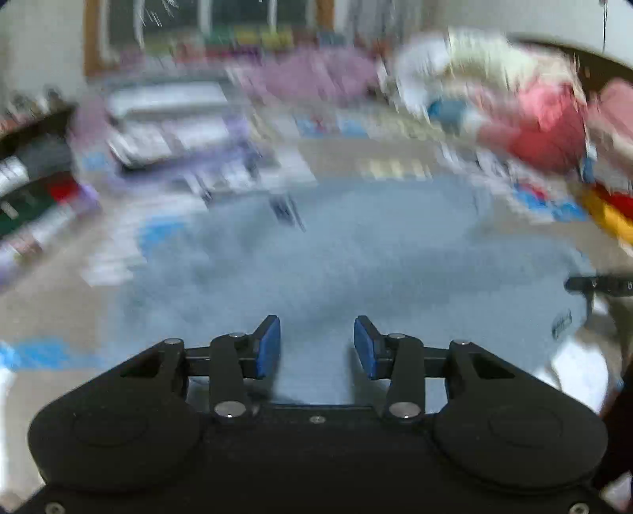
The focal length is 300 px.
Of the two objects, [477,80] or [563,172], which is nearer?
[563,172]

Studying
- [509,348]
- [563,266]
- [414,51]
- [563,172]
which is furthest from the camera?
[414,51]

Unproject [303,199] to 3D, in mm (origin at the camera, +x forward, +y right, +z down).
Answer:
(347, -18, -66)

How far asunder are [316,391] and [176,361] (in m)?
0.10

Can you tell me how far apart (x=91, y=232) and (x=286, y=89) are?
122.5 centimetres

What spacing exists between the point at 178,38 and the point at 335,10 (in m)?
0.93

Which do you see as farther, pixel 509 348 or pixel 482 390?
pixel 509 348

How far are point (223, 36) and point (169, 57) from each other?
32.0cm

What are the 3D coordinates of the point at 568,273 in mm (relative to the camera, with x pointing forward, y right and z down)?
(269, 313, 23)

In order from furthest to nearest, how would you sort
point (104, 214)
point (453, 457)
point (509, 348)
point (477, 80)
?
point (477, 80) → point (104, 214) → point (509, 348) → point (453, 457)

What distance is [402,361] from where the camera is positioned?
0.08 meters

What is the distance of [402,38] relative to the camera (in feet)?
4.84

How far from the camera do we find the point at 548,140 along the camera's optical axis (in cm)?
57.8

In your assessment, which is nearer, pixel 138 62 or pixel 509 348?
pixel 509 348

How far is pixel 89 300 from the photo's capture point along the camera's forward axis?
21.0cm

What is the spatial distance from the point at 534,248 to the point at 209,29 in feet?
5.88

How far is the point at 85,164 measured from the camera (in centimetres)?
59.3

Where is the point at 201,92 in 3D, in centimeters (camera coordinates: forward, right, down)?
(40.6, -19.1, -26.7)

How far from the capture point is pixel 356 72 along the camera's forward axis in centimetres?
129.1

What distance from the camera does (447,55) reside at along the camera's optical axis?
822 mm

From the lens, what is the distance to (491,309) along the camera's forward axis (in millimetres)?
228

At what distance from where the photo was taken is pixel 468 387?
0.208 feet

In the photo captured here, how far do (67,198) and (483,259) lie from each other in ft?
1.71
